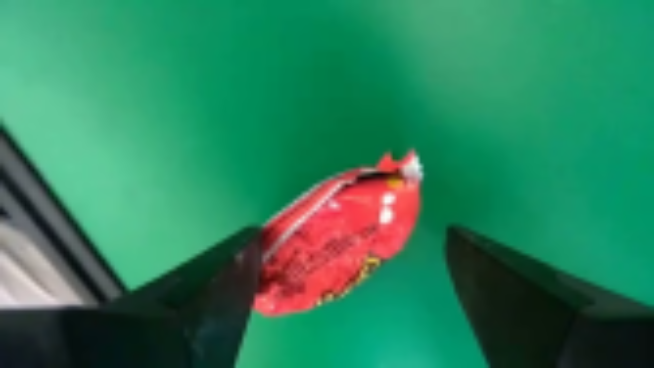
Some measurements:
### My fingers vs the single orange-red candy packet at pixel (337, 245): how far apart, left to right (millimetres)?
left 7 mm

